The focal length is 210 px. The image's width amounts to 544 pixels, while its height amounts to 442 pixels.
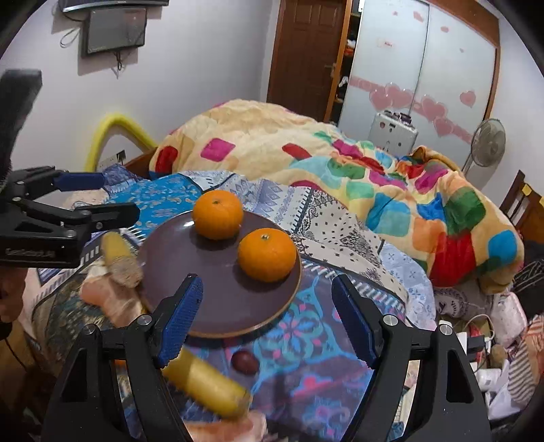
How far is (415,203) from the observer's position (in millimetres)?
503

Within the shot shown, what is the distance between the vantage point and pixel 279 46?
6.187 feet

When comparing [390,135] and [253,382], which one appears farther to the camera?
[390,135]

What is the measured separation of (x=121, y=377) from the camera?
0.403 ft

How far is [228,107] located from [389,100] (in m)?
1.54

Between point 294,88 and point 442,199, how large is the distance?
7.642 ft

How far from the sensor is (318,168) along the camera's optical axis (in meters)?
0.50

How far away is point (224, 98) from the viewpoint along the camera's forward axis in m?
1.81

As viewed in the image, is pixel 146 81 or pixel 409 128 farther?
pixel 409 128

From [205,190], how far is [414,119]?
1.90m

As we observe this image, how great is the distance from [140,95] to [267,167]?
116.0cm

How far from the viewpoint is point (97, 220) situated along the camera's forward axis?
0.10 m

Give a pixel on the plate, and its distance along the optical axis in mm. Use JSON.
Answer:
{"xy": [211, 272], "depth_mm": 238}

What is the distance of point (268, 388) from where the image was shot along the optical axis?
14.8 centimetres

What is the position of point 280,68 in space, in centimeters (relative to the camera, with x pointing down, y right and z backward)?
(-195.4, 18.3, -208.0)

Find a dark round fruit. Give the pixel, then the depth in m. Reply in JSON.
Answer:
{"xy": [245, 362], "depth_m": 0.154}

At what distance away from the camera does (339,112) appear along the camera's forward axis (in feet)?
5.54

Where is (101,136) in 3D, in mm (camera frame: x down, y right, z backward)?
(-507, -933, -843)

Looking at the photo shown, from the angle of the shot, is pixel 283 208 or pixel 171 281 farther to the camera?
pixel 283 208
